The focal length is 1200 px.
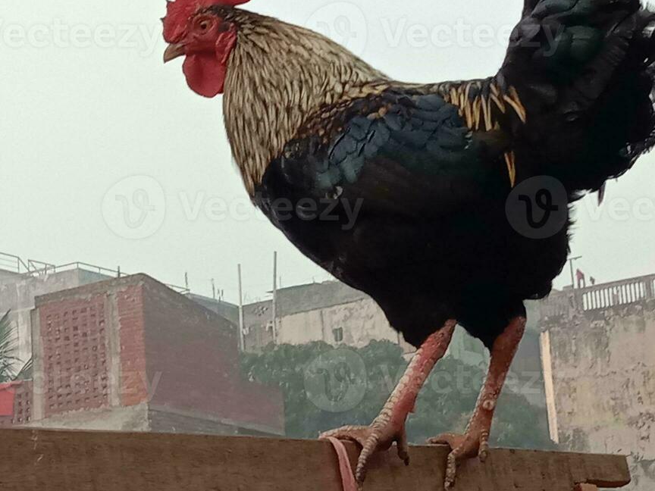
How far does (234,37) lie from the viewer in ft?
5.93

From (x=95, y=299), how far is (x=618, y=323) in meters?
6.62

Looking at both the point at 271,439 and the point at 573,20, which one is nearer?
the point at 271,439

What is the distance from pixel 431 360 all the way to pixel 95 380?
38.2 feet

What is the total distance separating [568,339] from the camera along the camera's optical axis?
15.3m

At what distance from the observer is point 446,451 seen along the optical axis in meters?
1.38

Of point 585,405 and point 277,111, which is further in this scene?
point 585,405

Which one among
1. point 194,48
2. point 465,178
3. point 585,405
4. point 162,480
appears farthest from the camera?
point 585,405

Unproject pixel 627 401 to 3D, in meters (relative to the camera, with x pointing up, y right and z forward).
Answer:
(-1.98, 3.82, 15.34)

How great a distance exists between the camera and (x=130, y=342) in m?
12.4

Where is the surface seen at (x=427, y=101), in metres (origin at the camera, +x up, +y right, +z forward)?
(0.18, 0.13, 1.54)

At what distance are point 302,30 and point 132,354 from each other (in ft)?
36.1

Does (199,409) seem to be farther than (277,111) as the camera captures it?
Yes

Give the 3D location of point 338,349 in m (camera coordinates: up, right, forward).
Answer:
(-1.40, 0.15, 16.13)

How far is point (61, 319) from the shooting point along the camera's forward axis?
43.1ft

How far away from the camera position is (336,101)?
160 centimetres

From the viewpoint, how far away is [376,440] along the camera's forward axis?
50.4 inches

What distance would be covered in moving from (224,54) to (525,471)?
30.4 inches

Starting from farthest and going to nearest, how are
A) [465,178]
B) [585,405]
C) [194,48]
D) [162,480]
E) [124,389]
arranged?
1. [585,405]
2. [124,389]
3. [194,48]
4. [465,178]
5. [162,480]

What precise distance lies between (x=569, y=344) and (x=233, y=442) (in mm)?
14519

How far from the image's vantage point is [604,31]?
1.50 meters

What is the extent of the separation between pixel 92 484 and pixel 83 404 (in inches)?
477

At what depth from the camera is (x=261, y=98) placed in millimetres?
1684
